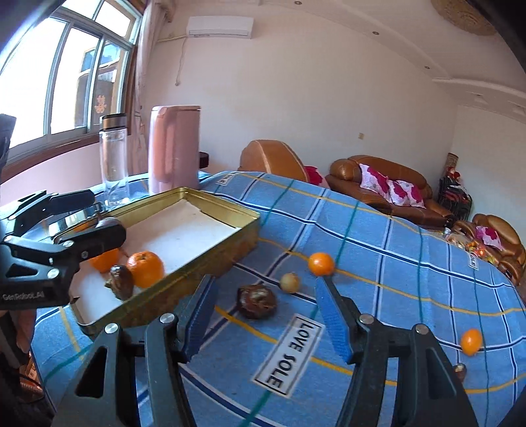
The width of the pale round fruit at (289, 283) is 2.5 centimetres.
Comparing the pale round fruit at (289, 283) and the tray, the smaller distance from the camera belongs to the tray.
